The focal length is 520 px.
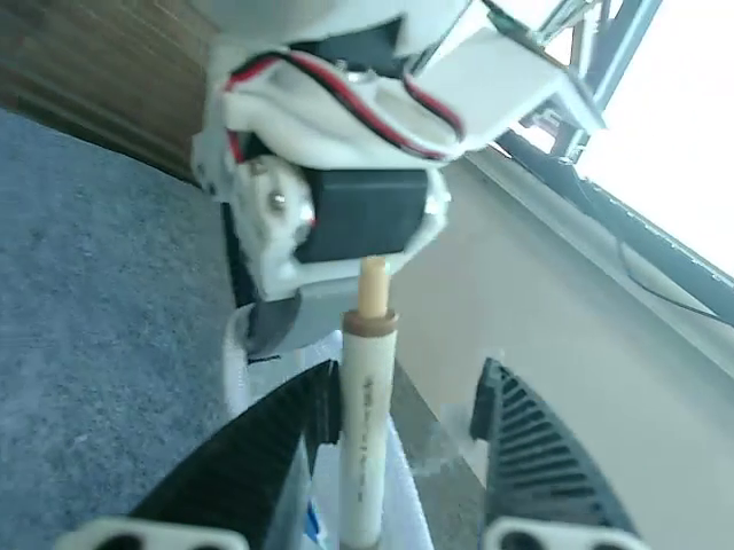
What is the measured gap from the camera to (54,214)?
0.434 metres

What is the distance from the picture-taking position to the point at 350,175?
4.86 inches

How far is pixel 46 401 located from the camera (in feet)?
0.954

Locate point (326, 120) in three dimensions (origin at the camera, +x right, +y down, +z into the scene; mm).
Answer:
(-12, -35, 118)

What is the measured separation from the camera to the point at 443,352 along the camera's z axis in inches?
23.72

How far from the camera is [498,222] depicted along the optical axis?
1.935ft

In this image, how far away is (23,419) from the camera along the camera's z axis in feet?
0.899

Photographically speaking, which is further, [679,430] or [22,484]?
[679,430]

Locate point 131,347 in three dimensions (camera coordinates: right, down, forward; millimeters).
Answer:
(-176, 51, 367)

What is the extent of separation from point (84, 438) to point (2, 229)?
0.625 feet

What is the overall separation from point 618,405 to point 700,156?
1.690ft

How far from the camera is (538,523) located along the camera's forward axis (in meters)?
0.077

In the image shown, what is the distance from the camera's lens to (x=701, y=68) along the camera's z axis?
0.798 metres

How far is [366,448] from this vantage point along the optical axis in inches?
4.85

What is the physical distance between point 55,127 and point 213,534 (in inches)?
26.87

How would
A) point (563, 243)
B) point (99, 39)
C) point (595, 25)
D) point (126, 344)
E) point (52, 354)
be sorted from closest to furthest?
point (52, 354), point (126, 344), point (563, 243), point (99, 39), point (595, 25)

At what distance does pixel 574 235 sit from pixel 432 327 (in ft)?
0.652

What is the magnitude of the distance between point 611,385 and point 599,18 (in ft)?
2.578

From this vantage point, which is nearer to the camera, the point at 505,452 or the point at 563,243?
the point at 505,452

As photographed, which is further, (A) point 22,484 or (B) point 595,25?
(B) point 595,25

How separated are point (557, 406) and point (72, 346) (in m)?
0.416

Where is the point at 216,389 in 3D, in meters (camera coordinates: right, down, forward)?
(-0.124, 0.086, 0.391)

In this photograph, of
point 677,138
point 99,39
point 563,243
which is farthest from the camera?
point 677,138
